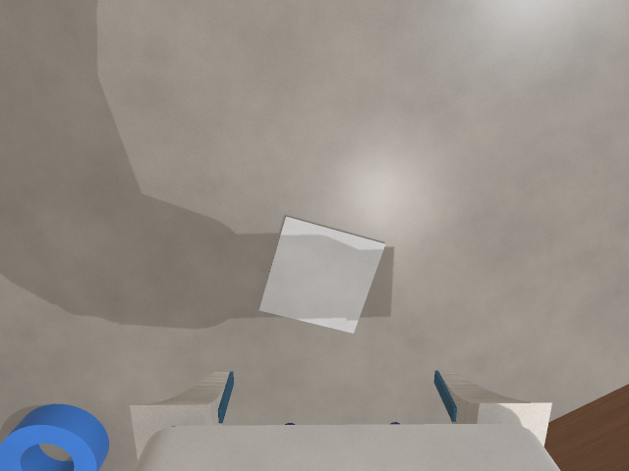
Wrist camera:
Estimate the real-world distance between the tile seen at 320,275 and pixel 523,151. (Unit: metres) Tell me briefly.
roughly 0.138 meters
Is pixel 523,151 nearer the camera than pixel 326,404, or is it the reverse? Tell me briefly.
That's pixel 523,151.
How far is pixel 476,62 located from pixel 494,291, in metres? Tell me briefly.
Estimated: 0.139 meters.
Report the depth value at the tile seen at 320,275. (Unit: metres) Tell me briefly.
Close to 0.251 meters.
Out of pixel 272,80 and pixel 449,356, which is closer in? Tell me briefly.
I'd say pixel 272,80.
